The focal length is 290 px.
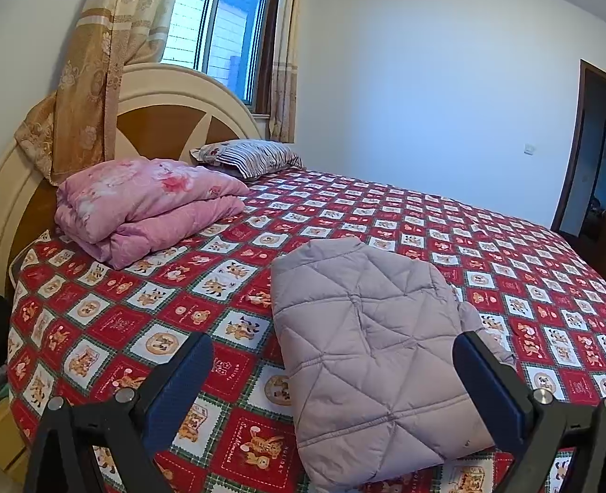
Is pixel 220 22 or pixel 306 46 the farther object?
pixel 306 46

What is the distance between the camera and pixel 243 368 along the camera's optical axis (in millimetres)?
364

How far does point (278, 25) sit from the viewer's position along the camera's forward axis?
2.299 m

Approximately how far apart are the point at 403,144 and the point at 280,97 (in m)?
1.287

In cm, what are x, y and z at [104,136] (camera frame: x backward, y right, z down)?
(-128.3, -114.4, -61.4)

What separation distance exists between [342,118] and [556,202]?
2393mm

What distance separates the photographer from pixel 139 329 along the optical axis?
407mm

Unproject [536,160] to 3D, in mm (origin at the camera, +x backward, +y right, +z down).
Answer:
(-2044, 2231, -844)

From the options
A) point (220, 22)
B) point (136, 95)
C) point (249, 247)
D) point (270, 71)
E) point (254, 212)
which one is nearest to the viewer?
point (249, 247)

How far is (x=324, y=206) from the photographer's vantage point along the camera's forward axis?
3.371 ft

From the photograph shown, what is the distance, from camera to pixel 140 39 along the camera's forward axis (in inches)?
49.45

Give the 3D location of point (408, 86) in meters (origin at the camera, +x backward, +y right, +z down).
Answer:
(-2.357, 0.984, -1.545)

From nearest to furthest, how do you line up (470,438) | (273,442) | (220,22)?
(470,438)
(273,442)
(220,22)

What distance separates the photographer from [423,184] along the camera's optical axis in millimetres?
2624

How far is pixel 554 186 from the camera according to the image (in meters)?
2.026

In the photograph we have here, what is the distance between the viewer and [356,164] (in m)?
2.826

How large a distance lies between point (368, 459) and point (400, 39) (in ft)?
10.234

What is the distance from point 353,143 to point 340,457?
9.439 feet

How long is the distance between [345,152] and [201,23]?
6.264 ft

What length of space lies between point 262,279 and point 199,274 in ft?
0.437

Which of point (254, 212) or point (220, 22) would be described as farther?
point (220, 22)

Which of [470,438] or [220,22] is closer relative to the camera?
[470,438]

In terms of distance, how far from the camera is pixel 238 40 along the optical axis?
7.611ft
